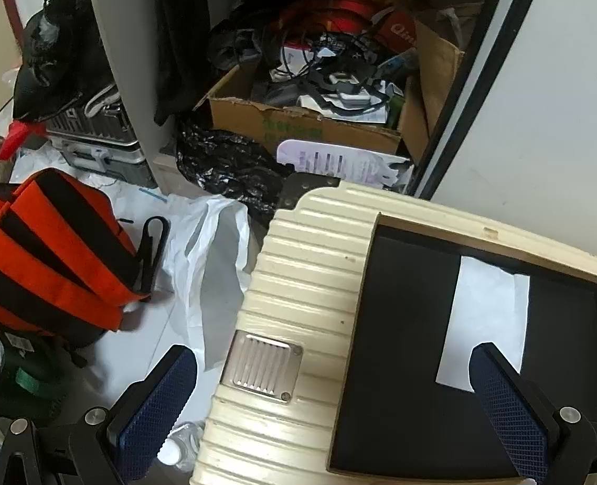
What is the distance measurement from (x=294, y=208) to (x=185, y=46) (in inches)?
14.12

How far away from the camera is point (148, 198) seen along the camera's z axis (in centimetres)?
68.1

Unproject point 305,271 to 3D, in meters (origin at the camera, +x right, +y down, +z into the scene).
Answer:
(0.006, 0.027, 0.299)

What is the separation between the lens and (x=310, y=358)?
257mm

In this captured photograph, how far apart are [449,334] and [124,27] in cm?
59.3

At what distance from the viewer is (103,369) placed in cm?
49.0

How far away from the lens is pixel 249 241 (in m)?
0.35

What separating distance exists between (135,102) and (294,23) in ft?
1.27

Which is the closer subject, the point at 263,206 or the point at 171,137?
the point at 263,206

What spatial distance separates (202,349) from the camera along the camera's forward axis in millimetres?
351

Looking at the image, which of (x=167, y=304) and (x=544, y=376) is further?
(x=167, y=304)

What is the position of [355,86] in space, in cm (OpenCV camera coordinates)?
(8.5, -24.5, 45.7)

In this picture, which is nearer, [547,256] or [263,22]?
[547,256]

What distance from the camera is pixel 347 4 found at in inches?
22.10

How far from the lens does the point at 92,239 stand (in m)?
0.39

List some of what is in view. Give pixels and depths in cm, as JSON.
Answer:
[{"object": "white plastic bag", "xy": [209, 259], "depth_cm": 33.6}, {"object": "white sheet", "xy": [484, 316], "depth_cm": 26.1}, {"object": "black tray", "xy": [402, 368], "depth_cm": 24.2}, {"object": "cream ribbed suitcase", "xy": [277, 295], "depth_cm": 28.8}]

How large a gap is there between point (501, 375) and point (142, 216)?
0.72m

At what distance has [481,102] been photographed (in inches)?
11.15
